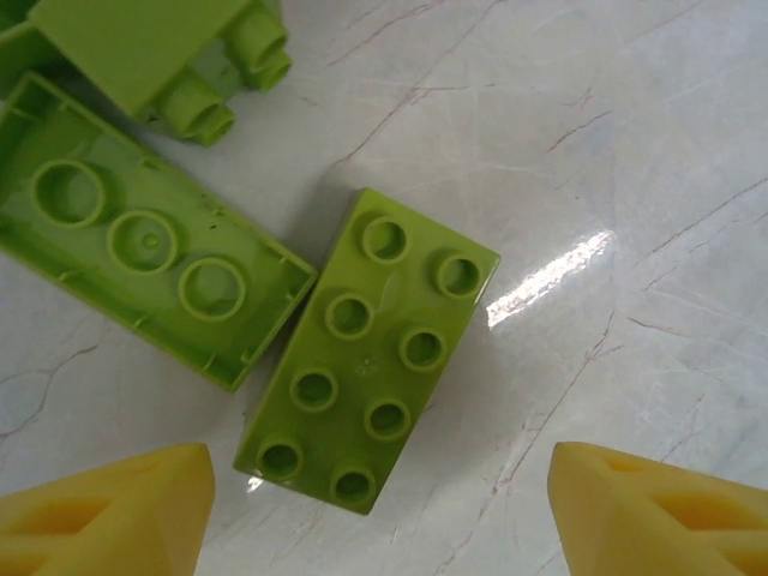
**Please tell me how long the lime two-by-four brick seen at <366, 348> is.**
6.2 centimetres

**Give your best guess for how wide the lime two-by-four brick seen at <366, 348> is.**
3.1 centimetres

**How far does the lime two-by-four brick seen at <366, 348> lie from the point of view of this shot?**
9.4 centimetres

**Could you tell me how far apart the upturned lime brick seen at <144, 270> and the lime two-by-four brick seen at <366, 348> really are?**
4.7 centimetres

